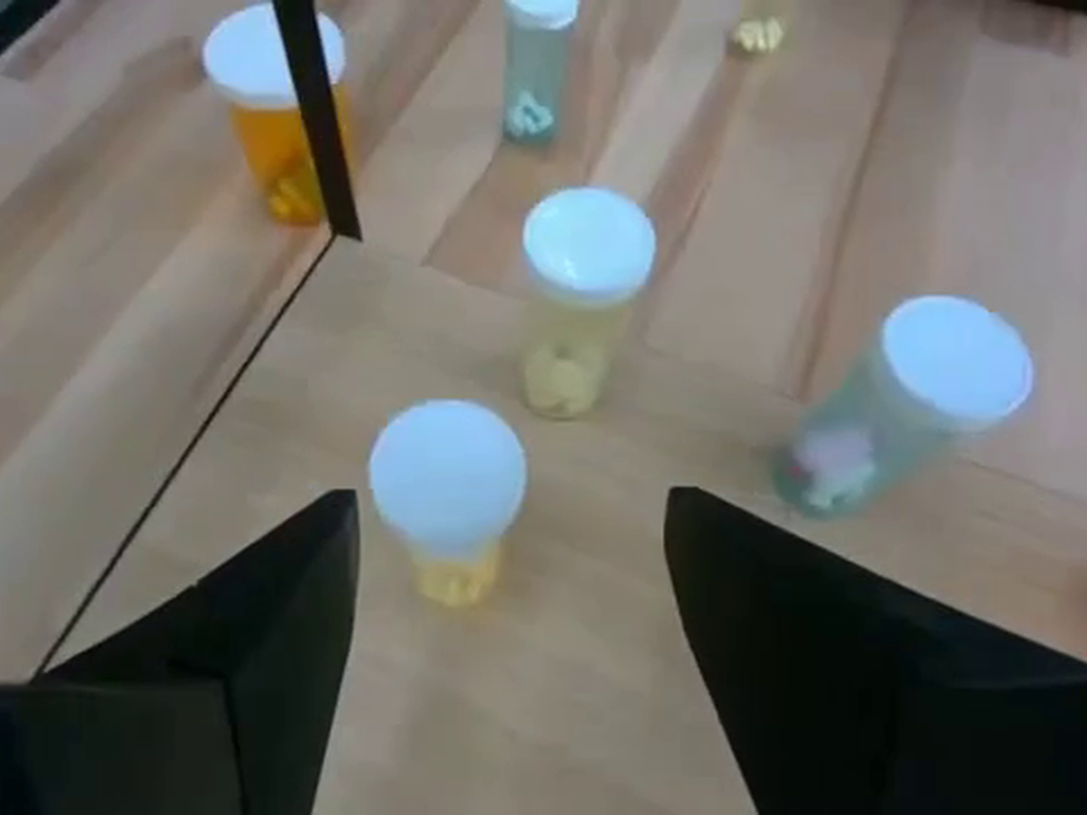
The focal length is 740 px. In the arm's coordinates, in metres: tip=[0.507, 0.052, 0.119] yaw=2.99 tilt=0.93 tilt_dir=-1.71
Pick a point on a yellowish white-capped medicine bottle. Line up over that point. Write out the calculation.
Yellowish white-capped medicine bottle: at (447, 503)
Going straight down, the gripper lands at: (509, 651)
Error right in the image ≈ -0.013 m
Error up in the image ≈ 0.008 m
Image right, in the arm's axes = (cos(yaw), sin(yaw)) = (cos(2.99), sin(2.99)) = (-0.989, 0.151)
Image up, in the arm's axes = (-sin(yaw), cos(yaw)) = (-0.151, -0.989)
Move = error right × image right + error up × image up = -0.013 × (-0.989, 0.151) + 0.008 × (-0.151, -0.989) = (0.012, -0.010) m
New position = tip + move = (0.507, 0.052) + (0.012, -0.010) = (0.519, 0.042) m
Distance to move = √(0.012² + (-0.010)²) = 0.016 m
Lined up already (within 0.02 m)? 0.016 < 0.02, so yes
